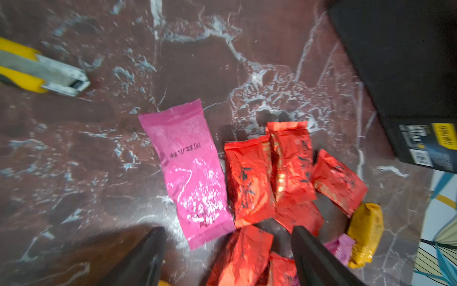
- What would you say the width of the pink sachet at (176, 129) is (cm)?
= 5.3
- What would the pink sachet at (176, 129) measure tip to tip (cm)?
= 13.8
- Of the two, the pink sachet at (176, 129) and the orange sachet at (248, 155), which is closest to the camera?
= pink sachet
- Let me check the distance from the pink sachet at (176, 129) to the orange sachet at (248, 155). Measure in cm.
= 8.0
